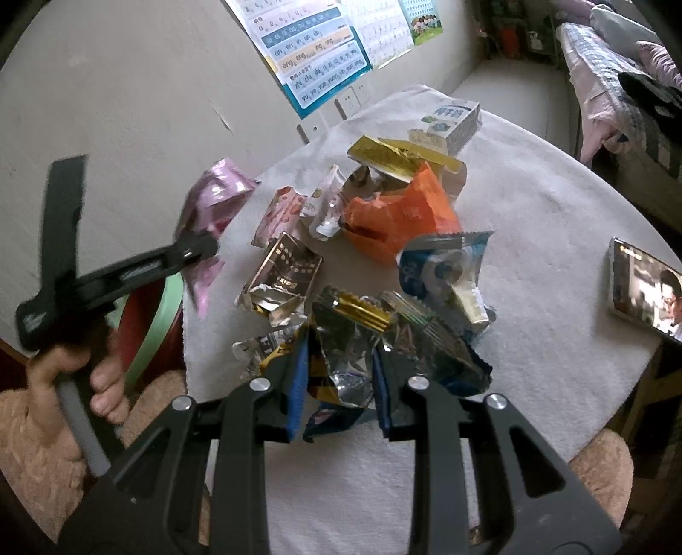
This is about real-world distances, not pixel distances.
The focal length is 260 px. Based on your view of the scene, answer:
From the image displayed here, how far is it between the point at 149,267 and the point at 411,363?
0.480 ft

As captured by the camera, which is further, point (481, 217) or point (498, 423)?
point (481, 217)

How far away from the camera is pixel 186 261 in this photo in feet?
0.577

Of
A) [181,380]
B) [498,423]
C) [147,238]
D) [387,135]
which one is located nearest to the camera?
[498,423]

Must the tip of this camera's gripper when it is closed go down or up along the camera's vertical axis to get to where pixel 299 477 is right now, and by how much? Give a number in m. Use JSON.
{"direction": "down", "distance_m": 0.131}

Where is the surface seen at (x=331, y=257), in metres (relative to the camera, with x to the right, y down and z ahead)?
(-0.008, -0.011, 0.266)

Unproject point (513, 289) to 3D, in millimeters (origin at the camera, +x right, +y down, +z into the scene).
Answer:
(138, 17, 173)

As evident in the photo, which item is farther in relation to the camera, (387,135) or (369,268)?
(387,135)

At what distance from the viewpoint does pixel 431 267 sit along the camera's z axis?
13.9 centimetres

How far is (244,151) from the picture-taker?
598 mm

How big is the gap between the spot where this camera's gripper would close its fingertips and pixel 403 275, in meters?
0.052

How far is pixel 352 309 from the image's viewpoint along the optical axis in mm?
120

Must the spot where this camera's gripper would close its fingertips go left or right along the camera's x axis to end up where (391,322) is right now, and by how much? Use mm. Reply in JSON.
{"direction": "right", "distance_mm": 24}

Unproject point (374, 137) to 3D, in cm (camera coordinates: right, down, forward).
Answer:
(5.4, -19.8, 36.1)

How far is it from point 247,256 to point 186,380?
17.6cm

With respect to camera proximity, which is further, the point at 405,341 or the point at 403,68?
the point at 403,68

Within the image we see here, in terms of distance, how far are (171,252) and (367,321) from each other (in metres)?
0.125

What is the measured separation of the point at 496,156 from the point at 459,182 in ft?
0.330

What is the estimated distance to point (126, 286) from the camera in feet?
0.354

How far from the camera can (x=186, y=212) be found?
189 millimetres

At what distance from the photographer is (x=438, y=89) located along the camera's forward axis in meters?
1.073

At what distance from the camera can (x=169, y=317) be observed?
0.978 ft

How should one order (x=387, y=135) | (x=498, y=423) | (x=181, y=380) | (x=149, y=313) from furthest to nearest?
(x=149, y=313) > (x=387, y=135) > (x=181, y=380) > (x=498, y=423)

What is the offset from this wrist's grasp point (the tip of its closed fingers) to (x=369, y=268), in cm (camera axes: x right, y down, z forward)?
(2.7, -3.6, 11.1)

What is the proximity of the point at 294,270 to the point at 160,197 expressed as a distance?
1.574 ft

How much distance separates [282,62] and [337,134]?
1.294 feet

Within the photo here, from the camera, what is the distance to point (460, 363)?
112mm
